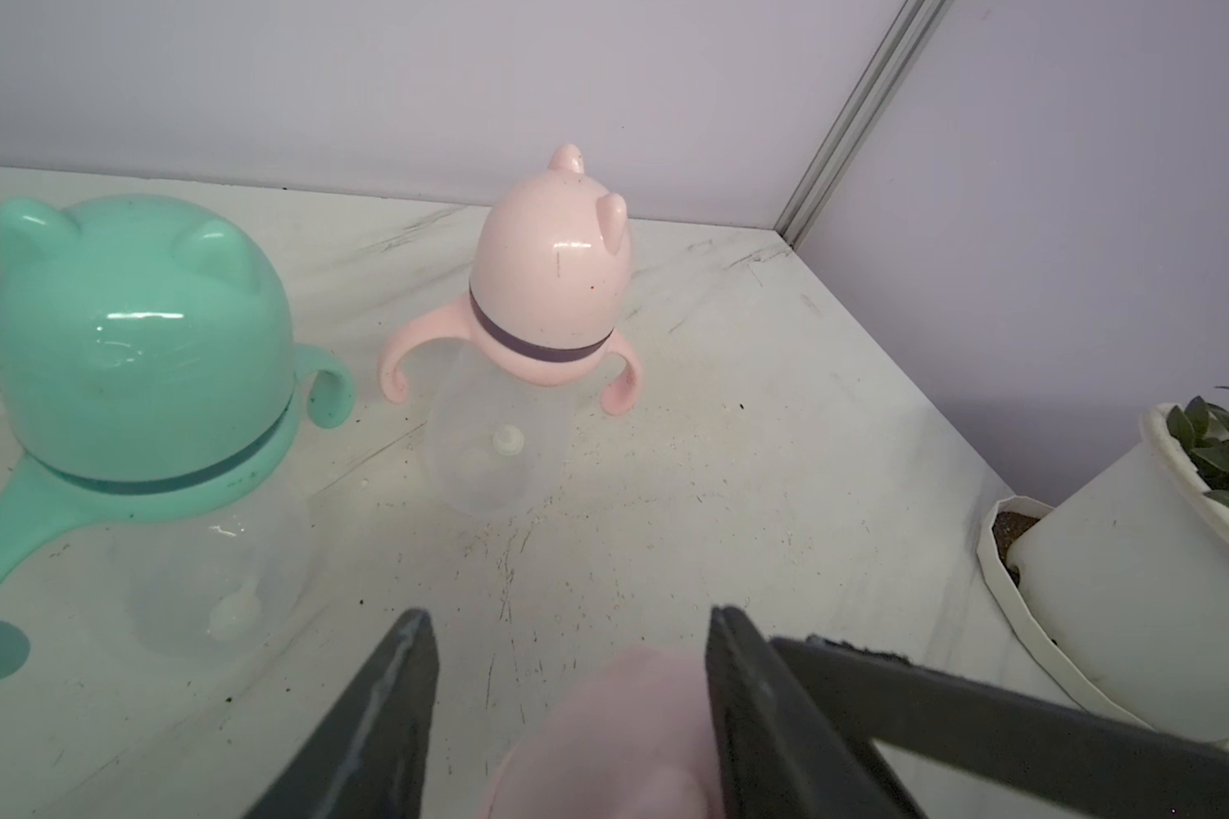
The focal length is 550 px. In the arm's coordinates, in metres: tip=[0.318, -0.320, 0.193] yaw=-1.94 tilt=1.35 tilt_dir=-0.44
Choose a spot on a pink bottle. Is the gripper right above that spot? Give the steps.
Pink bottle: at (536, 316)
Going straight down, the gripper lands: below the image
Offset right in the image ≈ -0.006 m
Offset up in the image ≈ 0.122 m
Image right, in the arm's axes = (cos(yaw), sin(yaw)) = (cos(-1.94), sin(-1.94)) = (-0.361, -0.933)
Image up, in the arm's axes = (-sin(yaw), cos(yaw)) = (0.933, -0.361)
Move = offset right × image right + offset up × image up = -0.006 × (-0.361, -0.933) + 0.122 × (0.933, -0.361) = (0.116, -0.038) m
Target = tip + move = (0.318, -0.320) + (0.116, -0.038) = (0.434, -0.358) m
Length of the move = √(0.116² + (-0.038)²) = 0.122 m
Lined up (within 0.02 m)? 0.122 ≥ 0.02, so no
